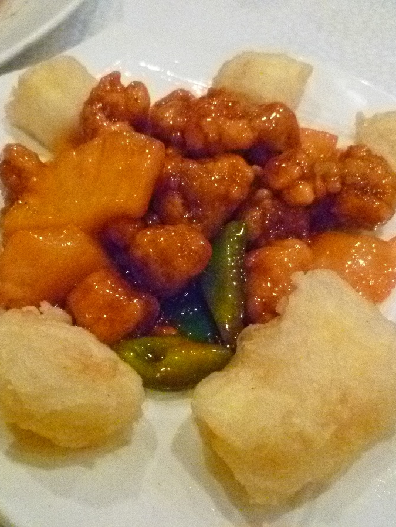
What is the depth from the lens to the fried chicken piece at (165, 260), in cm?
26.0
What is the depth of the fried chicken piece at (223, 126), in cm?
31.7
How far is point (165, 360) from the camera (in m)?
0.227
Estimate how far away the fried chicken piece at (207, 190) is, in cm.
28.5
